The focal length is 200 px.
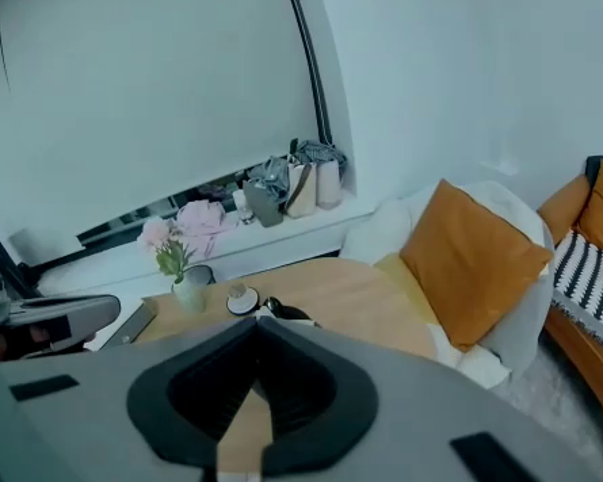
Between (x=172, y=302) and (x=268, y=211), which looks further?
(x=268, y=211)

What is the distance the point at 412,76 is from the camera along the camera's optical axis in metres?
0.733

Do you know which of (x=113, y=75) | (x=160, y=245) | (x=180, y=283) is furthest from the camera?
(x=113, y=75)

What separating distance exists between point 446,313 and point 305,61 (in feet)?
3.976

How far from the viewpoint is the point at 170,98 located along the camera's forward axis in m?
0.706

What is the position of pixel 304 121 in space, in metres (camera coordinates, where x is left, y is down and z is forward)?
(-0.032, -0.635, 0.993)

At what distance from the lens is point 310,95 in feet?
3.039

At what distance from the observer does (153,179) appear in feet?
2.891

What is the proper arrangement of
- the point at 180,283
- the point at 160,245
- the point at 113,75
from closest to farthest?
1. the point at 160,245
2. the point at 180,283
3. the point at 113,75

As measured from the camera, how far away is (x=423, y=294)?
71.3 cm

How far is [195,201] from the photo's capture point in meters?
1.020

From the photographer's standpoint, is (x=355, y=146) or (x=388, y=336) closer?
(x=388, y=336)

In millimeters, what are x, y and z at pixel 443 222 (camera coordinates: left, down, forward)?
(-525, -60, 701)

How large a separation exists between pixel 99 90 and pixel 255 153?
2.915 feet

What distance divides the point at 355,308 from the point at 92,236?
1.751m

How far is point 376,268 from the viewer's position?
56.5cm

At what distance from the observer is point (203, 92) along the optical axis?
752mm

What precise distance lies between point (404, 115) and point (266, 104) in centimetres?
66.4

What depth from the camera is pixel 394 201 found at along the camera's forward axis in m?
1.034

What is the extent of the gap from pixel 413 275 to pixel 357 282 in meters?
0.398

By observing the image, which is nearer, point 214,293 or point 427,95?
point 214,293

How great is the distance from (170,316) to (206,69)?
1048mm

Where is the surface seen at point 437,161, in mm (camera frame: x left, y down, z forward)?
(-749, -412, 1000)
